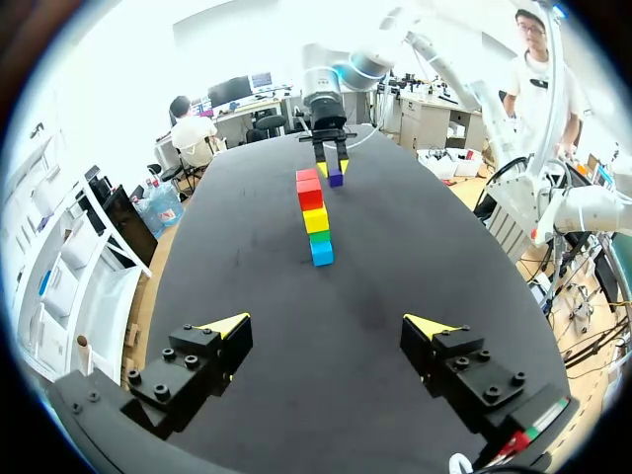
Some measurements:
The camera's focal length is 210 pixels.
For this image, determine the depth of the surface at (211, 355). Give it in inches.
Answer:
2.4
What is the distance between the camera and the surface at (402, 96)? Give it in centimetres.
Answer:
169.2
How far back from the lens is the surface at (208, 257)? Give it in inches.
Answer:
13.9
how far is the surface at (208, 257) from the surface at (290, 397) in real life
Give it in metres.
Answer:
0.288
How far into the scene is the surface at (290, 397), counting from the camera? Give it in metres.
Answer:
0.194
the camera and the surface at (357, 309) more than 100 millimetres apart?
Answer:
yes
